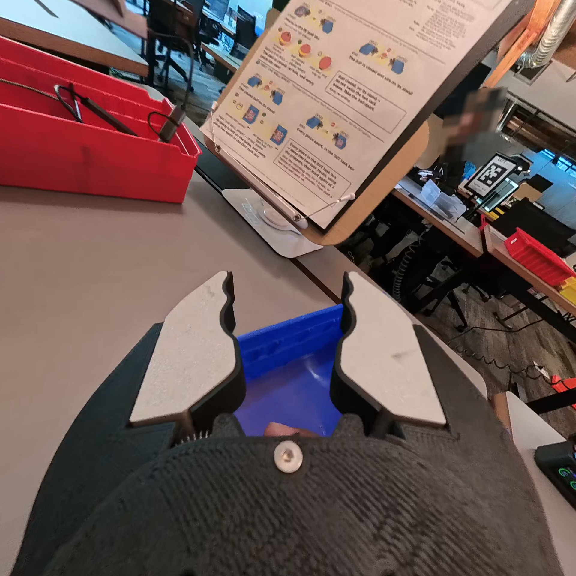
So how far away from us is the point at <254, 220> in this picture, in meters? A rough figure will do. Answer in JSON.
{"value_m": 0.51}
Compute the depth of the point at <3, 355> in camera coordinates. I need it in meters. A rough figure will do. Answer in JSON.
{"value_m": 0.20}
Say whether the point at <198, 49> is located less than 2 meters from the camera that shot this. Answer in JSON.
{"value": false}
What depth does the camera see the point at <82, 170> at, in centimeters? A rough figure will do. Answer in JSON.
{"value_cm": 33}
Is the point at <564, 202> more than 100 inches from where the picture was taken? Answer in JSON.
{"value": true}
